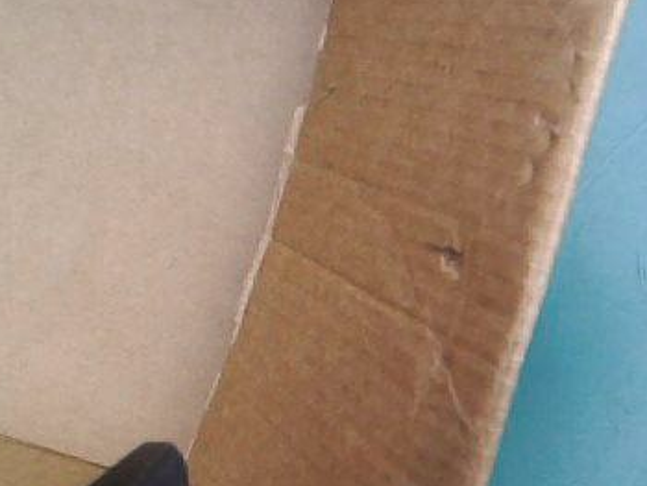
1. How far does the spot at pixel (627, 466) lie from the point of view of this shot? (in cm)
24.6
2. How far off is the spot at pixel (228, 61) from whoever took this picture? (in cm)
26.1
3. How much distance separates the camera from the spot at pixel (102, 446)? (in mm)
270
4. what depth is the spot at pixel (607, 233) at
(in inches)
9.6
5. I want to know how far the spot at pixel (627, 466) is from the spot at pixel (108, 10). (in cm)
19.3
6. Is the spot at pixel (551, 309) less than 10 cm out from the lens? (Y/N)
N
